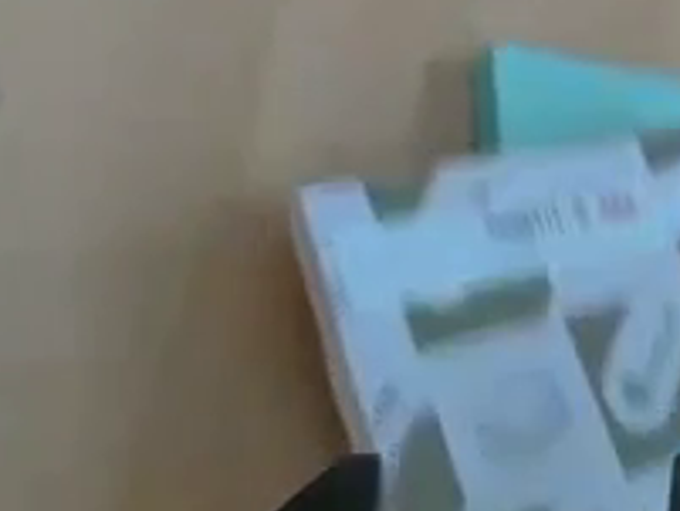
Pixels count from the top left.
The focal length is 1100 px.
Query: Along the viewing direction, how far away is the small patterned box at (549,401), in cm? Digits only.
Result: 15.4
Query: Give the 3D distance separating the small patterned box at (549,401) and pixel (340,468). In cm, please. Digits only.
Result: 5.9
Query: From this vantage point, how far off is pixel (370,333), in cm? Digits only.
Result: 14.6
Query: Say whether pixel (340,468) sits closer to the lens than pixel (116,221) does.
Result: Yes
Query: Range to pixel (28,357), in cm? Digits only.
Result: 14.5
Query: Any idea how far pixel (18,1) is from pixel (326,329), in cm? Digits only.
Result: 6.1
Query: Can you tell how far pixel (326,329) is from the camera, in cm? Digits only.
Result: 14.7
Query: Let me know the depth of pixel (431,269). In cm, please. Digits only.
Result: 15.3
